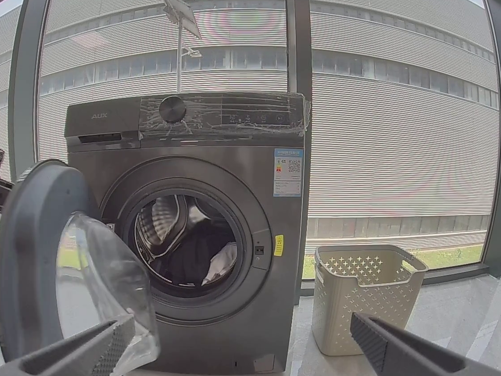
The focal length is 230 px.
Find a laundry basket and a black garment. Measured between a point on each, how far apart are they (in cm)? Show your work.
Laundry basket: pixel (391, 286), depth ~ 64.1 cm
Black garment: pixel (185, 264), depth ~ 63.7 cm
Difference across the image ~ 64.2 cm
Depth difference = 64.1 - 63.7 = 0.4 cm
Straight-line distance = sqrt(difference across the image**2 + depth difference**2) = sqrt(64.2**2 + 0.4**2) = 64.2 cm
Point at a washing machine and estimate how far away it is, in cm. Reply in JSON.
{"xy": [194, 176], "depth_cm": 52.9}
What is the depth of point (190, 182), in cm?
53.3
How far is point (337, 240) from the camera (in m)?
1.124
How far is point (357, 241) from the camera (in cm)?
112.7
